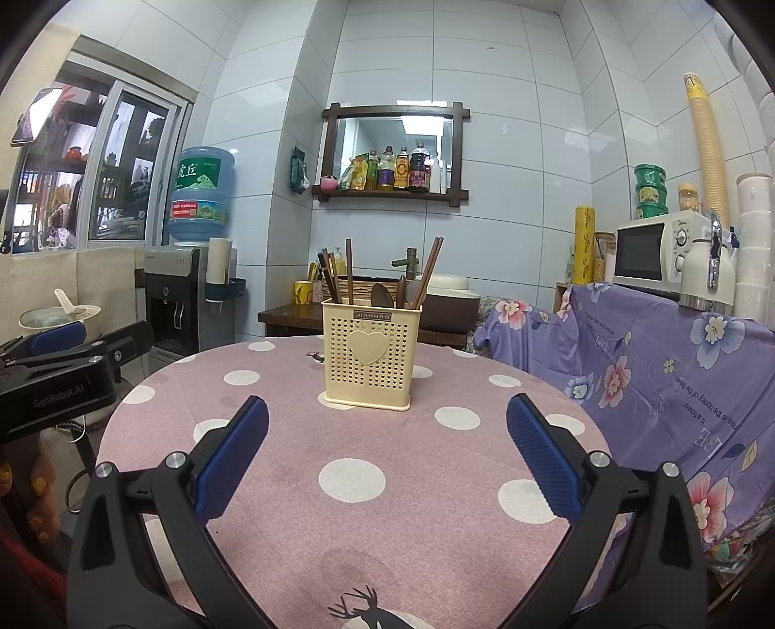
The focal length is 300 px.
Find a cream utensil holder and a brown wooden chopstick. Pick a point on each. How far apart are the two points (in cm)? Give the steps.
Cream utensil holder: at (369, 343), depth ≈ 41.6 cm
Brown wooden chopstick: at (431, 265), depth ≈ 45.1 cm
Offset in the image plane ≈ 14.9 cm
Depth offset = 45.1 − 41.6 = 3.5 cm
Straight-line distance = √(offset in the image plane² + depth offset²) = √(14.9² + 3.5²) = 15.3 cm
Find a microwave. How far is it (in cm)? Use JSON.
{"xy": [639, 265], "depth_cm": 74.6}
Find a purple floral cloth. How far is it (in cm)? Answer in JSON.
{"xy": [601, 343], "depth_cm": 81.1}
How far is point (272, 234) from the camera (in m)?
1.139
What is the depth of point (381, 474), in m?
0.281
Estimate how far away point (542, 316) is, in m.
0.928
